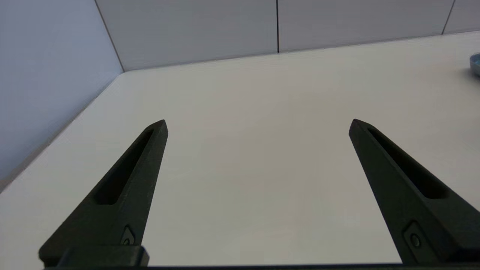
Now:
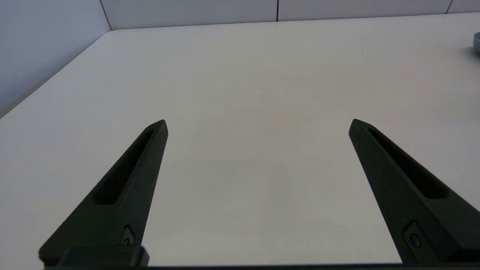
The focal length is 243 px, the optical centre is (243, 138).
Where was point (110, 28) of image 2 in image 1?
[123, 70]
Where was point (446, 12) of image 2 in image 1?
[442, 32]
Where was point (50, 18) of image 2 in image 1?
[71, 68]
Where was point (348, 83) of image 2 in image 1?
[349, 113]
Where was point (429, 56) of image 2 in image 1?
[427, 79]
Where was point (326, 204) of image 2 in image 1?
[331, 241]
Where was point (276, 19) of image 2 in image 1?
[278, 50]
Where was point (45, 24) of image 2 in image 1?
[66, 74]
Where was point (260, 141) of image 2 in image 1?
[266, 177]
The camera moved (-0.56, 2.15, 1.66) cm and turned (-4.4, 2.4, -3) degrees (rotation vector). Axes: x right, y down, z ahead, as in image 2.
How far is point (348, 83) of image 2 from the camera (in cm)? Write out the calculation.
Match in image 1: (349, 113)
Lens distortion: small
Corrected for the turn = (349, 113) rotated by (4.4, -2.4, 3) degrees = (340, 100)
Shift in y = 100 - 83 = 17 px
Pixels from centre = 100 - 138 = -38 px
Depth = (focal length · move down - pixels from centre · move ahead) / shift = (243 · 2.15 - (-38) · 1.66) / 17 = (522.45 - (-63.08)) / 17 = 585.53 / 17 = 34.4 cm
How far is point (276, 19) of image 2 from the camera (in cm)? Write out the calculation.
Match in image 1: (278, 50)
Lens distortion: small
Corrected for the turn = (278, 50) rotated by (4.4, -2.4, 3) degrees = (274, 31)
Shift in y = 31 - 19 = 12 px
Pixels from centre = 31 - 138 = -107 px
Depth = (focal length · move down - pixels from centre · move ahead) / shift = (243 · 2.15 - (-107) · 1.66) / 12 = (522.45 - (-177.62)) / 12 = 700.07 / 12 = 58.3 cm
